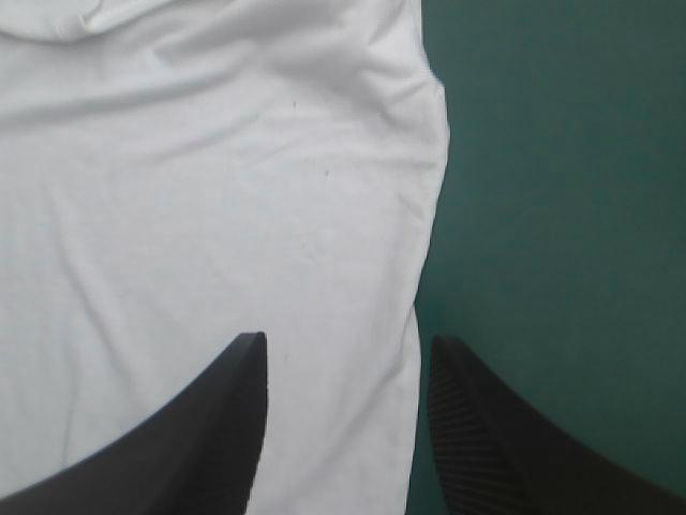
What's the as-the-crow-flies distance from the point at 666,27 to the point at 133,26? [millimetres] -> 341 mm.
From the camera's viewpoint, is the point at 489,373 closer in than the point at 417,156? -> Yep.
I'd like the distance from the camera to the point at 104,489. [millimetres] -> 63 mm.
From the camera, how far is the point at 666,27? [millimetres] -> 324 mm.
